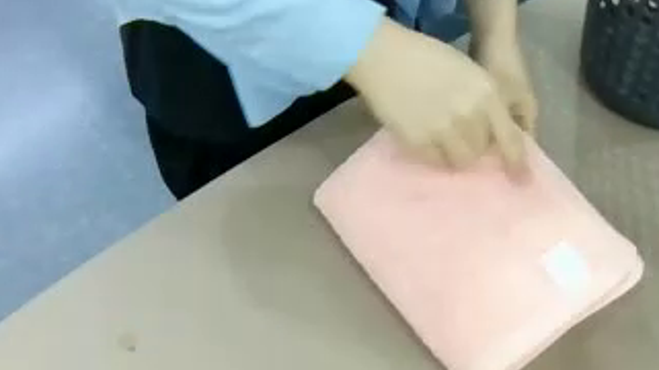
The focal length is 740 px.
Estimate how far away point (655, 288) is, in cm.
70.7
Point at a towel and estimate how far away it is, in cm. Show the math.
Pixel: (475, 257)
Endpoints: (392, 303), (556, 167)
Size in pixels = √((556 - 392)² + (303 - 167)²) = 213 px
True size ≈ 19.7 cm
Distance = focal length × true size / size in pixels = 740 × 19.7 / 213 = 68.4 cm
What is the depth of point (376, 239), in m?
0.653
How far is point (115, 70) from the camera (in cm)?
200.5
